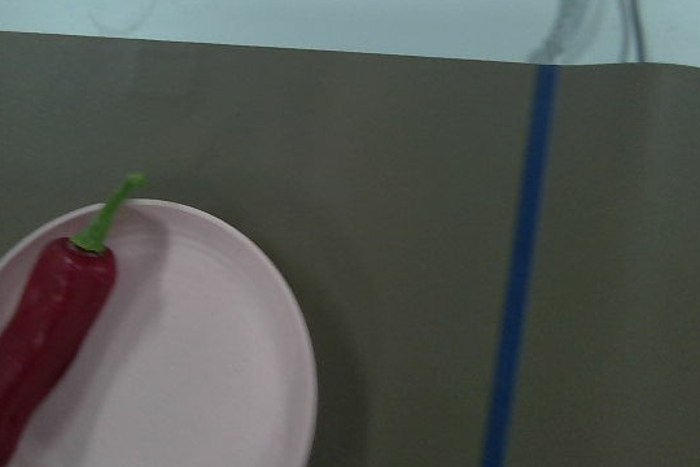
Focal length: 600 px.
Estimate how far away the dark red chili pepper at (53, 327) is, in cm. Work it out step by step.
True size: about 3.5 cm
Endpoints: (17, 309), (80, 342)
Size in pixels = sqrt((80 - 17)^2 + (342 - 309)^2) = 71 px
Distance from the camera = focal length * true size / size in pixels = 600 * 3.5 / 71 = 29.6 cm
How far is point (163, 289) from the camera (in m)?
0.317
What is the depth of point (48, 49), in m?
0.367
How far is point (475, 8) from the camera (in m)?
0.349
